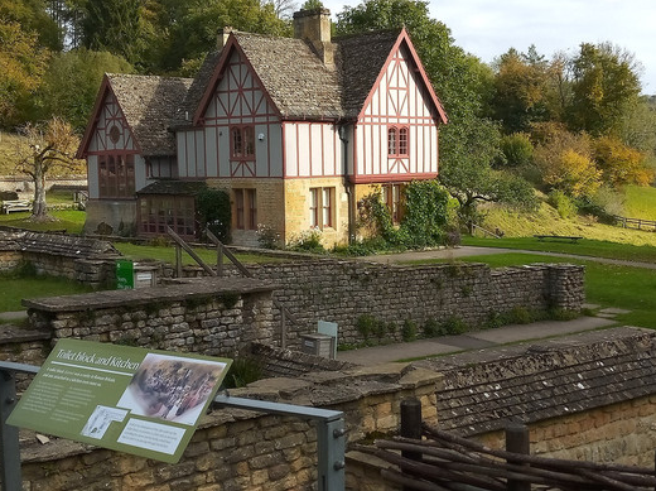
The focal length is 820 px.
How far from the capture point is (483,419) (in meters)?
9.56

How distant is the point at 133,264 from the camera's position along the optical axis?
1808cm

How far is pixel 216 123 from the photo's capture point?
3362 centimetres

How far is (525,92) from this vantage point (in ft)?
208

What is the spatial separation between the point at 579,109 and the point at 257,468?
6059 centimetres

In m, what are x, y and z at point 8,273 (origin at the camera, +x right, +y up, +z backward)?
(-8.25, -0.72, -21.19)

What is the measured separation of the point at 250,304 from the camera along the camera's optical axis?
15.8 metres

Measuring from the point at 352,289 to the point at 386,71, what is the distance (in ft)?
52.2

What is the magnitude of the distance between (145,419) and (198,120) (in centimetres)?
3197

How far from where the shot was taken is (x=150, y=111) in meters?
36.9

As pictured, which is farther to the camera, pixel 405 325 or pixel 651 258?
pixel 651 258

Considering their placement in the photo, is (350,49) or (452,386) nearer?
(452,386)

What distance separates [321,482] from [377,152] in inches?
1260

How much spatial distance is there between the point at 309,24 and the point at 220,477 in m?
30.3

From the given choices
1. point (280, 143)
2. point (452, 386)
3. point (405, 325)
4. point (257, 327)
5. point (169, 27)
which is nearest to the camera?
point (452, 386)

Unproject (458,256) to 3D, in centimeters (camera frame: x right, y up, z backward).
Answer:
(501, -44, -3164)

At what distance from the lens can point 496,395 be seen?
993 centimetres

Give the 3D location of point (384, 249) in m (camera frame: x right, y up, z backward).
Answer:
(2.28, -0.16, -33.51)

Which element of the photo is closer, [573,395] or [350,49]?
[573,395]

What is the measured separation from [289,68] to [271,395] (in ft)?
85.6

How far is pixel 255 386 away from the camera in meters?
8.96

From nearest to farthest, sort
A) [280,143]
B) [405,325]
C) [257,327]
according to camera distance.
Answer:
[257,327]
[405,325]
[280,143]

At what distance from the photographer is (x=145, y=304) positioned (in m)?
14.1
